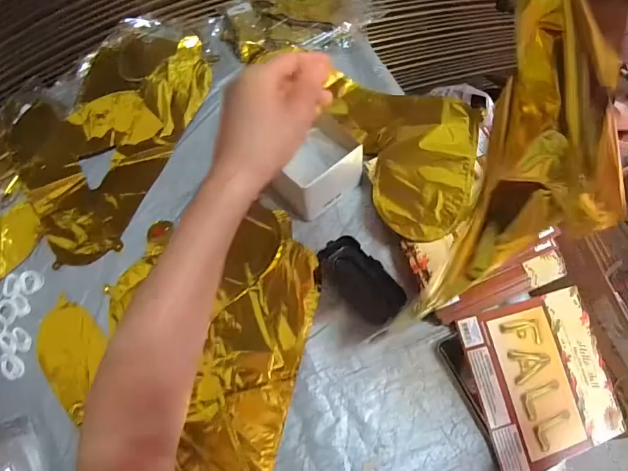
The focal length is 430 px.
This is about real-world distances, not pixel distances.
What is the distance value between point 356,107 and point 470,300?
334 mm

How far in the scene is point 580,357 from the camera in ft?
1.361

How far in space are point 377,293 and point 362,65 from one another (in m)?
0.385

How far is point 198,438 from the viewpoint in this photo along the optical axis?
1.404 ft

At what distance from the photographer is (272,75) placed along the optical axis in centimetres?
31.9

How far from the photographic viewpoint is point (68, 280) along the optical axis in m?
0.523

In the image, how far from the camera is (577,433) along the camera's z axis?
1.222 ft

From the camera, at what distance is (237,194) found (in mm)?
302

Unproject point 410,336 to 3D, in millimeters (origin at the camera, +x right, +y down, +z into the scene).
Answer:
(106, 113, 465)

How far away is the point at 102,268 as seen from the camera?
1.749ft

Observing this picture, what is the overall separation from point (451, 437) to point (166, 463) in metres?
0.289

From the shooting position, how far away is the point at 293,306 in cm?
49.1

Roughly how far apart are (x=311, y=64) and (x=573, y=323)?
0.403m

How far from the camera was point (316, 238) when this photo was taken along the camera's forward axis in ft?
1.765

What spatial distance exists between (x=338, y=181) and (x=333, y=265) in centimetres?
10.0

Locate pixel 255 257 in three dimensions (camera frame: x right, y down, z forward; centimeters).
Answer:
(-7.1, 2.5, 51.9)

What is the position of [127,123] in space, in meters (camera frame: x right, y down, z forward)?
(-0.303, -0.176, 0.629)
